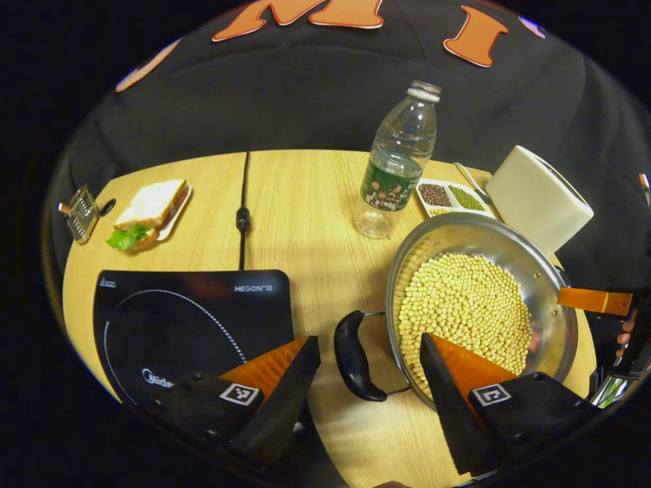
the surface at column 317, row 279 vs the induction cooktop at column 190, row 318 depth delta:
7.4 centimeters.
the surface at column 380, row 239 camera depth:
26.3 centimeters.
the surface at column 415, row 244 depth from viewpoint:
18.5 centimeters.
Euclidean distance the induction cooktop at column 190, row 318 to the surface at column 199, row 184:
28.2 centimeters.
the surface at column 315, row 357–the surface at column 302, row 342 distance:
1.7 centimeters.
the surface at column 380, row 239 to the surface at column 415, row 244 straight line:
7.9 centimeters.
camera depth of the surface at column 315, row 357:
13.2 centimeters.
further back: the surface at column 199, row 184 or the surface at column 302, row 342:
The surface at column 199, row 184.
